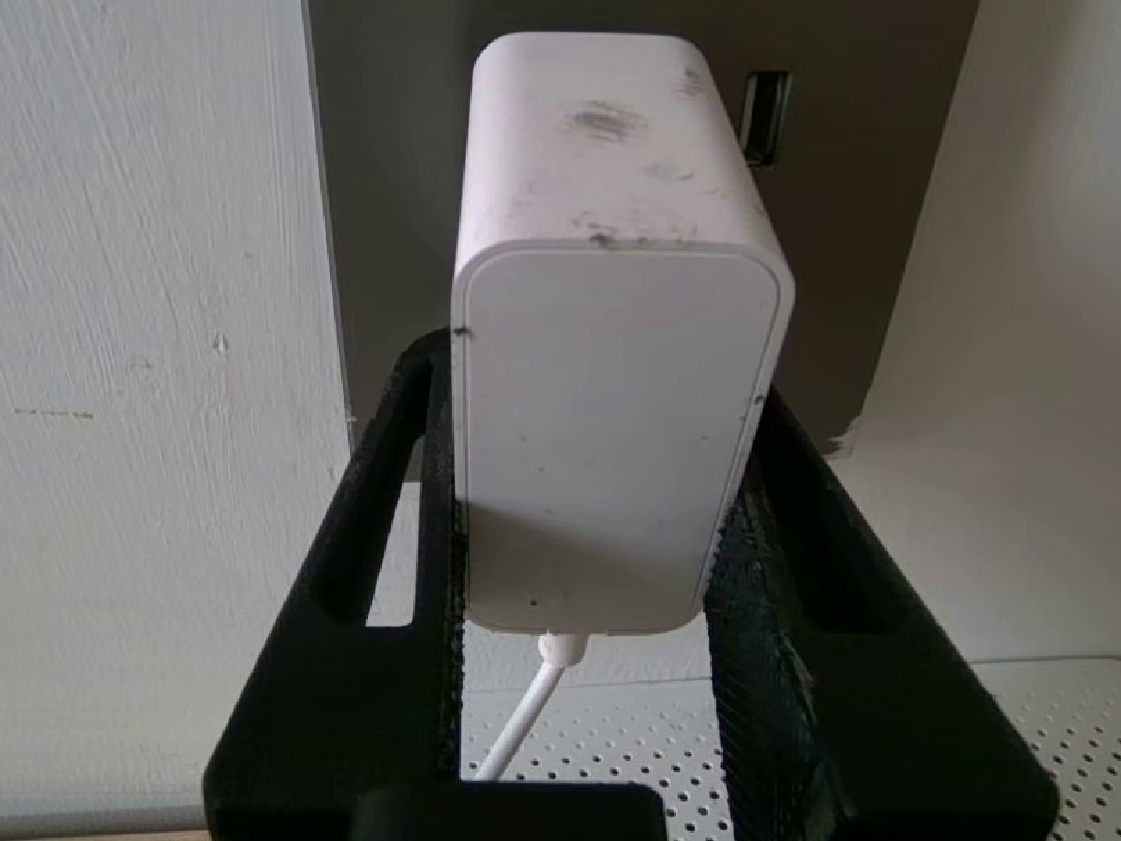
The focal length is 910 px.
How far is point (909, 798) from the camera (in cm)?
6.5
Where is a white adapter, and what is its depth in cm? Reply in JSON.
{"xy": [620, 287], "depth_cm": 8.2}
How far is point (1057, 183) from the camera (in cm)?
14.3
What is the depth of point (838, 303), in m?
0.145
